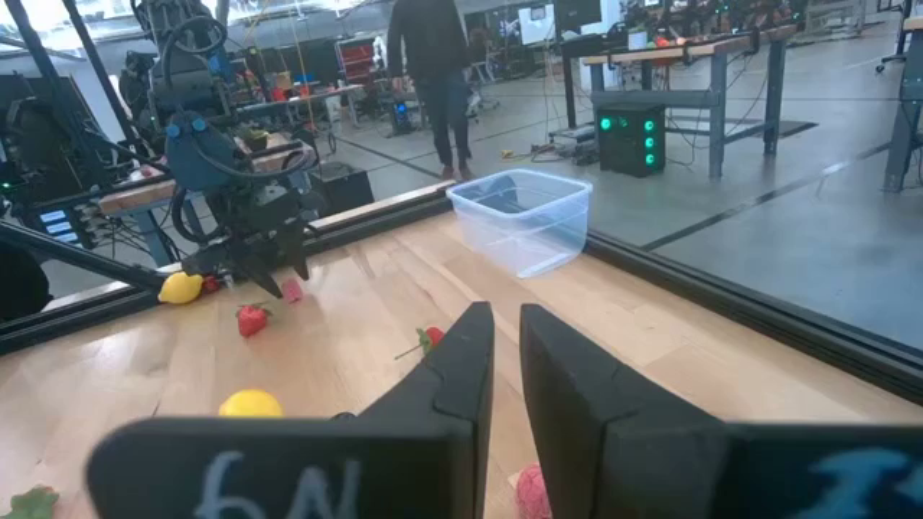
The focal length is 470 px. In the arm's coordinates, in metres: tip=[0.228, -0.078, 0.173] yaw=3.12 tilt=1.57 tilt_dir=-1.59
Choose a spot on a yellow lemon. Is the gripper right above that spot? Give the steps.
Yellow lemon: pixel (251, 402)
Going straight down, the gripper lands: below the image
Error right in the image: about -0.213 m
Error up in the image: about 0.208 m
Image right, in the arm's axes = (cos(yaw), sin(yaw)) = (cos(3.12), sin(3.12)) = (-1.000, 0.022)
Image up, in the arm's axes = (-sin(yaw), cos(yaw)) = (-0.022, -1.000)
Move = error right * image right + error up * image up = -0.213 * (-1.000, 0.022) + 0.208 * (-0.022, -1.000) = (0.208, -0.213) m
New position = tip + move = (0.228, -0.078) + (0.208, -0.213) = (0.436, -0.291) m
Distance to move = sqrt(0.208^2 + (-0.213)^2) = 0.298 m
Lined up (within 0.02 m)? 0.298 >= 0.02, so no
